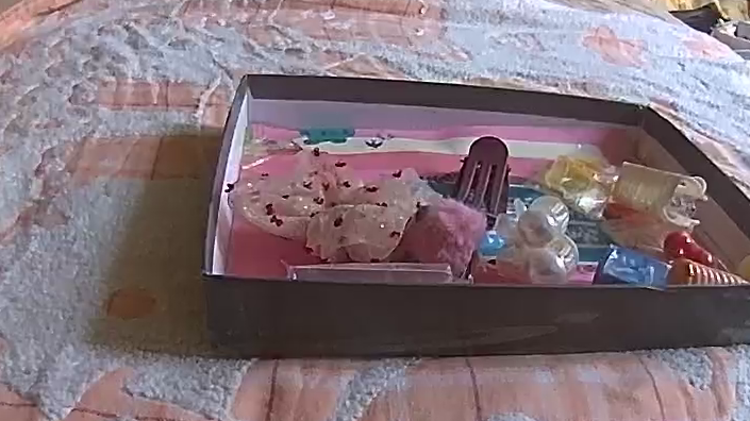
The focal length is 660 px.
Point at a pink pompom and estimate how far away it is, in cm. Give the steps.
Position in the image: (442, 236)
Edge pixels: (407, 224), (475, 251)
Apparent span = sqrt((475 - 407)**2 + (251 - 224)**2) = 73 px
Actual span ~ 3.3 cm
Distance = focal length * actual span / apparent span = 660 * 3.3 / 73 = 29.8 cm
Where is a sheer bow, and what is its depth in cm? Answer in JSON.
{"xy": [335, 218], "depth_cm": 29.1}
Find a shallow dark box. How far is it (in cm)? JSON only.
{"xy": [511, 319], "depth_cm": 26.4}
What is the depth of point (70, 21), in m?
0.627
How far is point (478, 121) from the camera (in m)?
0.452
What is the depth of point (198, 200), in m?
0.354
